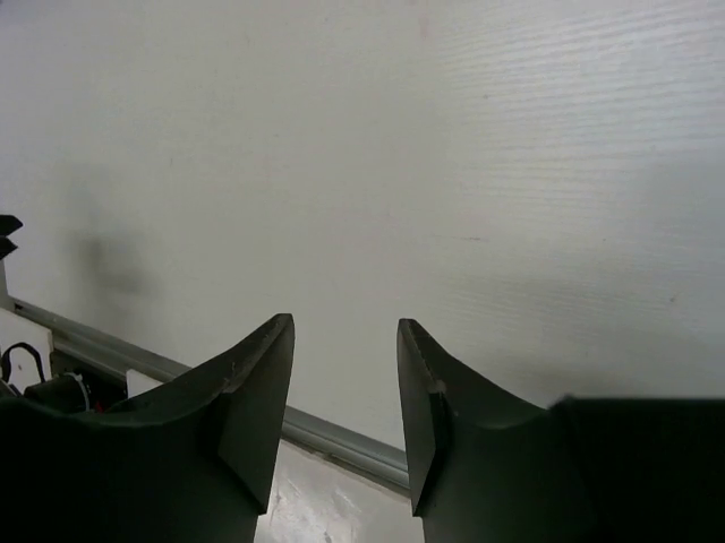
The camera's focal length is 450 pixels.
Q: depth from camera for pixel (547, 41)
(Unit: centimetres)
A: 22.3 centimetres
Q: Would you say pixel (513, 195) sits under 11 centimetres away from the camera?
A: no
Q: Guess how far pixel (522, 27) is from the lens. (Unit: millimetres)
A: 228 millimetres
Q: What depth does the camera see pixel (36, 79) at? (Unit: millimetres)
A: 540 millimetres
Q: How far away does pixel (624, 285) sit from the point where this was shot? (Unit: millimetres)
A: 220 millimetres
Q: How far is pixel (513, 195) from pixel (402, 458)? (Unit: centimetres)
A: 19.7 centimetres
